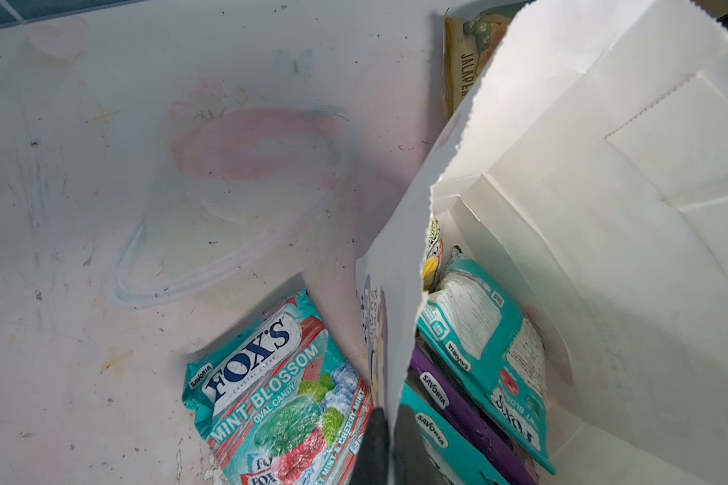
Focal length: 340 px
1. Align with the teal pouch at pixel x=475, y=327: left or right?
right
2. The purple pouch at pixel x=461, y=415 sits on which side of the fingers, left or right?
right
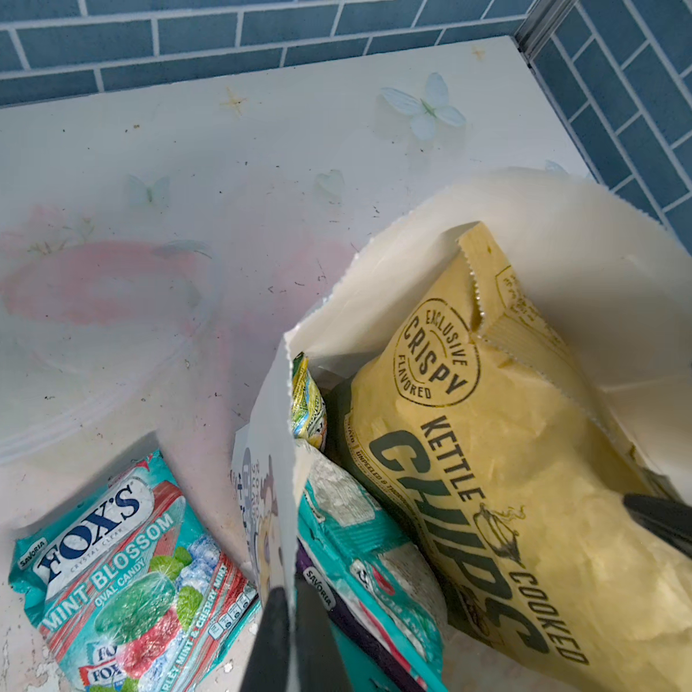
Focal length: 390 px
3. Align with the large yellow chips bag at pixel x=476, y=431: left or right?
right
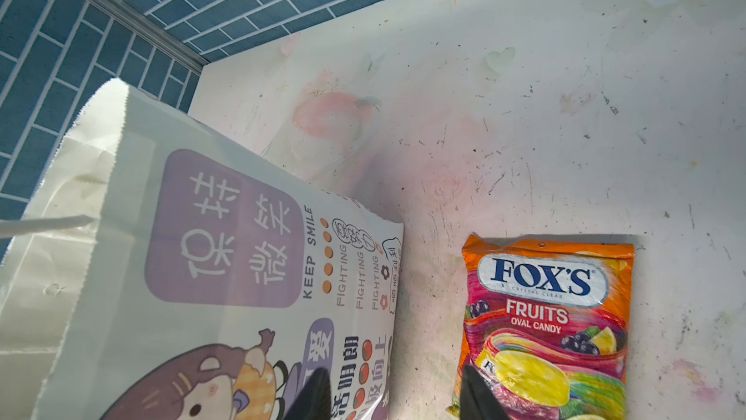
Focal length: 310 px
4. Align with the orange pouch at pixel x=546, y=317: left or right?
right
